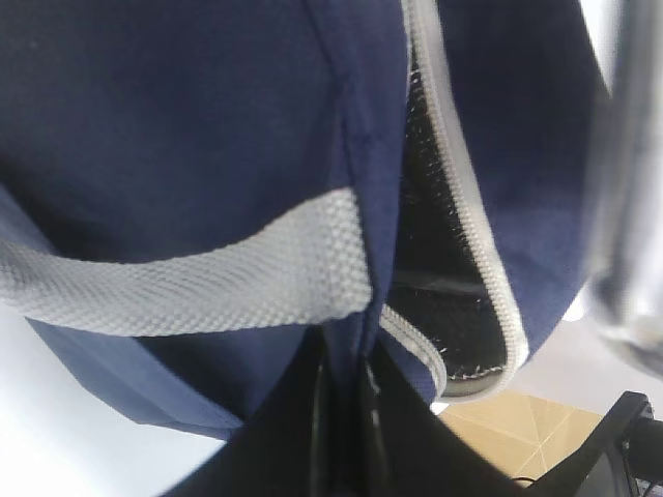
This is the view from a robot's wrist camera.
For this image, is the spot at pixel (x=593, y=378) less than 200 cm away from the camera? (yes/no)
Yes

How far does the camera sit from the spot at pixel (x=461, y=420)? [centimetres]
Roughly 152.0 cm

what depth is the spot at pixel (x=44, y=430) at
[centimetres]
Roughly 23.8 cm

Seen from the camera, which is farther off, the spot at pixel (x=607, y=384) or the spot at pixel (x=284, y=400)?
The spot at pixel (x=607, y=384)

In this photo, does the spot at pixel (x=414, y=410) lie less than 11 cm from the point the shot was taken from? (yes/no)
Yes

